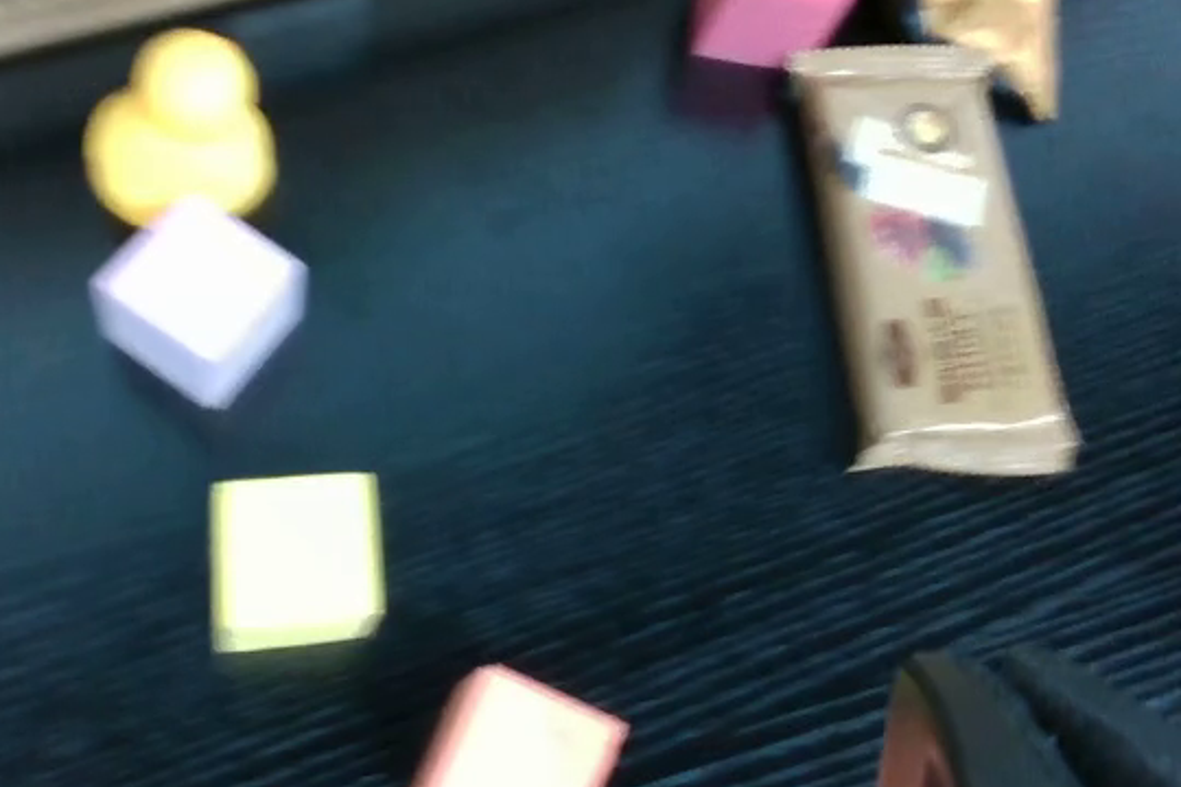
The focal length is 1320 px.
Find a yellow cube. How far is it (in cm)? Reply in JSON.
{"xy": [294, 558], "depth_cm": 32.0}
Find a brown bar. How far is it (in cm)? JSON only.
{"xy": [930, 259], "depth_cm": 39.3}
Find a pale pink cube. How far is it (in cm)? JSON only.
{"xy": [515, 766], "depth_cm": 30.6}
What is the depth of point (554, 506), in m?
0.368
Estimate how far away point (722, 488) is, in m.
0.377
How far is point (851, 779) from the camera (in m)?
0.352
